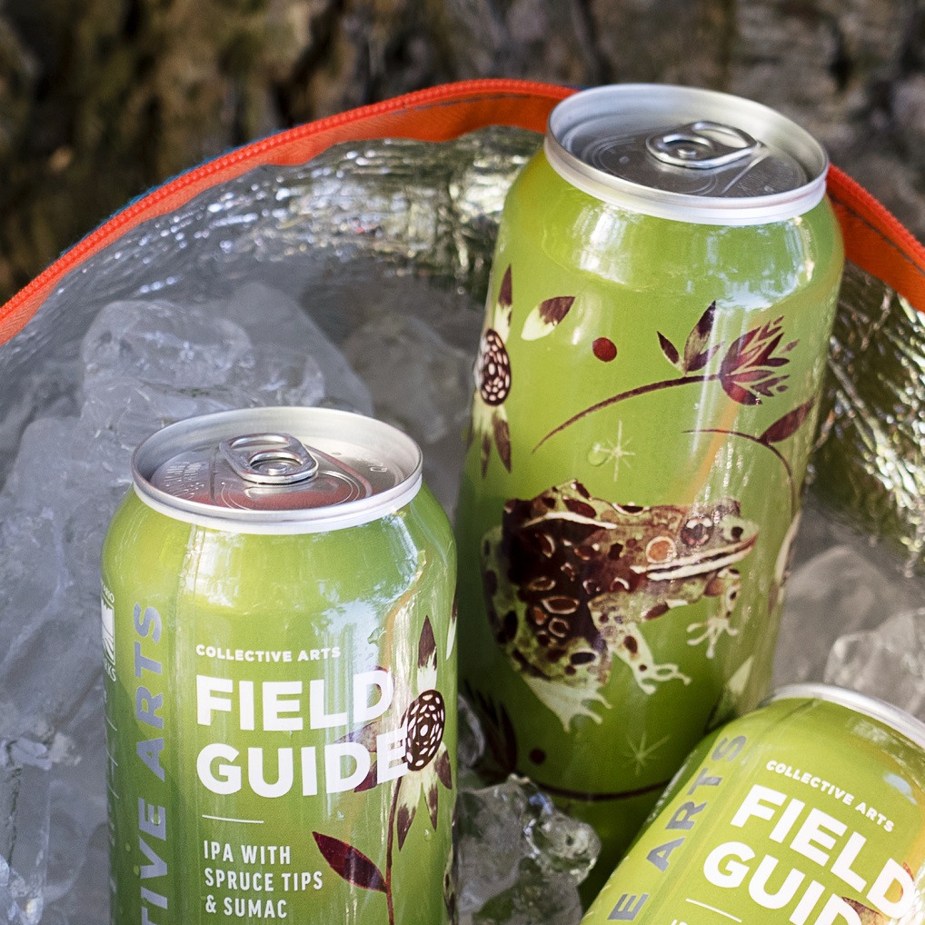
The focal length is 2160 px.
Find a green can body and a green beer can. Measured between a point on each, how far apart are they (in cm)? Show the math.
Green can body: at (282, 817), depth ≈ 37.8 cm
Green beer can: at (641, 433), depth ≈ 42.5 cm
Difference across the image ≈ 9.7 cm
Depth difference = 42.5 - 37.8 = 4.7 cm
Distance = √(difference across the image² + depth difference²) = √(9.7² + 4.7²) = 10.8 cm
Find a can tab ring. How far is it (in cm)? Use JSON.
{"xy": [702, 145], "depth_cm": 44.2}
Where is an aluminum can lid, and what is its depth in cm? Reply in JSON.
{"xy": [276, 469], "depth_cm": 38.2}
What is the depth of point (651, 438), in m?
0.425
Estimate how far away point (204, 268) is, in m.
0.481
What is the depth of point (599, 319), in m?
0.417
